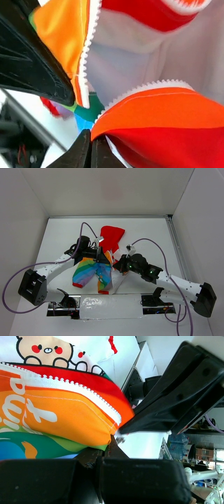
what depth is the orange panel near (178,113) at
approximately 0.136 m
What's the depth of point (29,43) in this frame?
approximately 0.143 m
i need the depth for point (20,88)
approximately 0.161 m
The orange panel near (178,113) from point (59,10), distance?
approximately 0.090 m
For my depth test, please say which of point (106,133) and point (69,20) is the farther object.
point (69,20)
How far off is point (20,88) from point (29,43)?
approximately 0.034 m
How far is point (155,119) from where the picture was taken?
approximately 0.132 m
